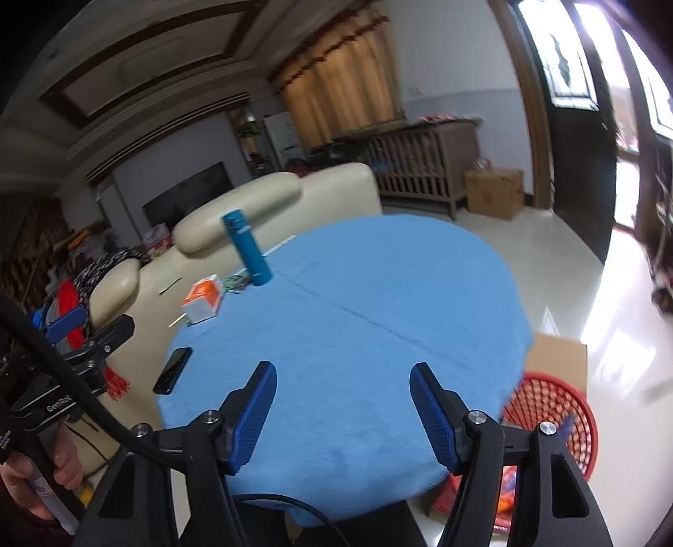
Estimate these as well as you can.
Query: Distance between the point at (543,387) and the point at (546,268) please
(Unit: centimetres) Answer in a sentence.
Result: Measured in 3D, the distance from the point at (543,387) to the point at (546,268) is 134.7 centimetres.
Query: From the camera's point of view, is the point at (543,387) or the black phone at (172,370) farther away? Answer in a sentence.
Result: Depth comparison of the black phone at (172,370) and the point at (543,387): the farther is the black phone at (172,370).
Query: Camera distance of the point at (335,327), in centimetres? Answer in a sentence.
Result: In this image, the depth of the point at (335,327) is roughly 47.2 centimetres.
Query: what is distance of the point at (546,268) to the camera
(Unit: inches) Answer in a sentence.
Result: The point at (546,268) lies at roughly 47.6 inches from the camera.
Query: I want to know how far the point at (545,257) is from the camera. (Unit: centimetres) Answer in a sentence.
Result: The camera sees the point at (545,257) at a depth of 127.5 centimetres.
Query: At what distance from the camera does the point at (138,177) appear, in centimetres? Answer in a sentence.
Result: From the viewpoint of this photo, the point at (138,177) is 289.3 centimetres away.
